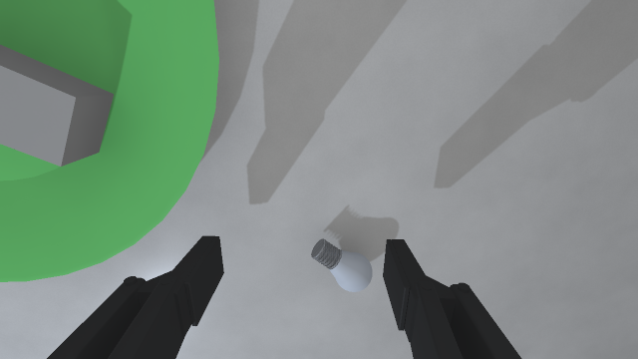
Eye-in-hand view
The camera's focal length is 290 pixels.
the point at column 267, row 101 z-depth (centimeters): 15.9
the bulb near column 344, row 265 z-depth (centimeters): 17.5
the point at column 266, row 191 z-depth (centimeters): 17.7
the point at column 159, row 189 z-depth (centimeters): 15.5
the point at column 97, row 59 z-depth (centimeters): 14.4
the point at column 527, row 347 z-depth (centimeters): 23.5
